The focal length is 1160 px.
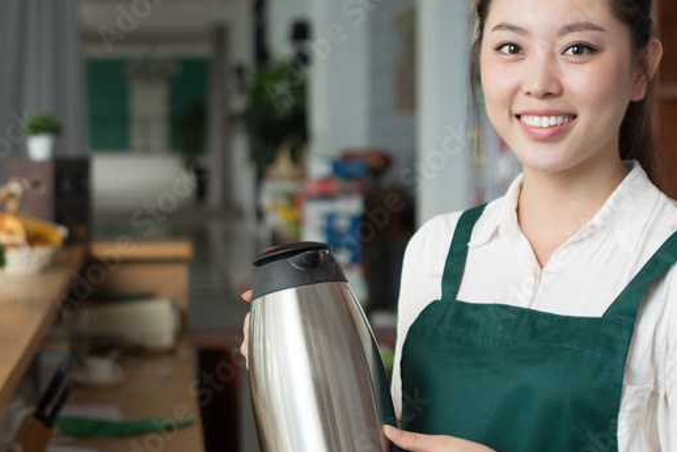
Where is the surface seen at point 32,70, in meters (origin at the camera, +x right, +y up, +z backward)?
(-2.36, 1.20, -8.80)

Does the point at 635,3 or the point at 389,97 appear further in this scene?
the point at 389,97

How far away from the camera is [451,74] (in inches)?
271

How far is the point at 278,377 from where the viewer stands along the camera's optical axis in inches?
50.0

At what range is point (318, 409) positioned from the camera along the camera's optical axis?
1.24m

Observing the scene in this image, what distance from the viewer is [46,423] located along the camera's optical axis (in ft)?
8.38

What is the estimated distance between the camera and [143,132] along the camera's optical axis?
24649 millimetres

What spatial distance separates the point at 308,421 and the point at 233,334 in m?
3.51

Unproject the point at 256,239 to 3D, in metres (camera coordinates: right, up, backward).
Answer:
(-0.94, -0.15, -13.13)

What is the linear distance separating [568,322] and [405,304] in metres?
0.24

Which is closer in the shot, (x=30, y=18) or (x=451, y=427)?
(x=451, y=427)

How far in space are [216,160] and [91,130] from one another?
4694mm

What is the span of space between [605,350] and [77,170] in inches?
142

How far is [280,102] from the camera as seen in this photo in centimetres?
1093

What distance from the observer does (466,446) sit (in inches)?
45.5

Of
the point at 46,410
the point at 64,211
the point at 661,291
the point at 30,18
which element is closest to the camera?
the point at 661,291

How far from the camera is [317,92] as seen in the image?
10239mm

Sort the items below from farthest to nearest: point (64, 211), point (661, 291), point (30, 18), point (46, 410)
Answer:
point (30, 18), point (64, 211), point (46, 410), point (661, 291)

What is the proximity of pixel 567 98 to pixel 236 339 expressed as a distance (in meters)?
3.50

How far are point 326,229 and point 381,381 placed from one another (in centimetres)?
554

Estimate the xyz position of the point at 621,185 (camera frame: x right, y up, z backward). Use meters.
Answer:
(0.31, 0.04, -1.28)

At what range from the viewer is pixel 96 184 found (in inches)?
982

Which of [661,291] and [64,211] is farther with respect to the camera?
[64,211]
